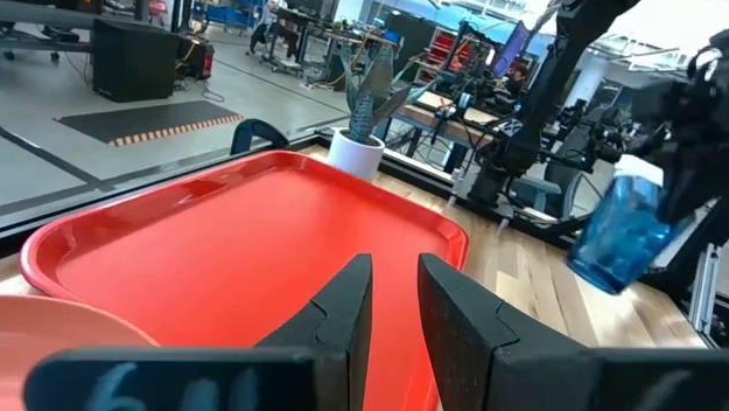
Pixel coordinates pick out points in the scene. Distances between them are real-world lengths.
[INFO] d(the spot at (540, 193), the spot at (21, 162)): 2.7 meters.
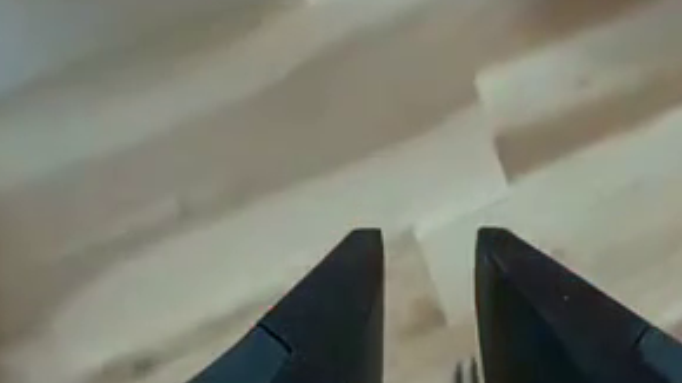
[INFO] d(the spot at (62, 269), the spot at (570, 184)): 0.2 meters.
